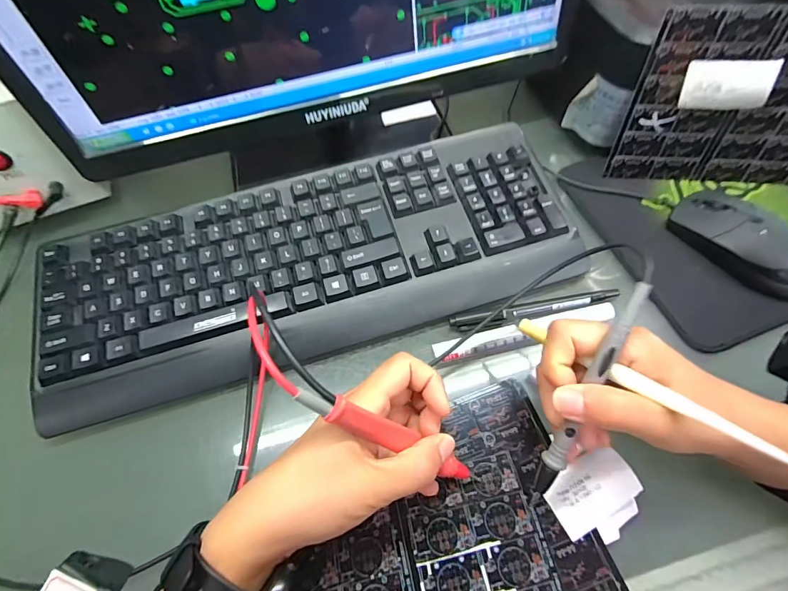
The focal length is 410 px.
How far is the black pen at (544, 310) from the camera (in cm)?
33.2
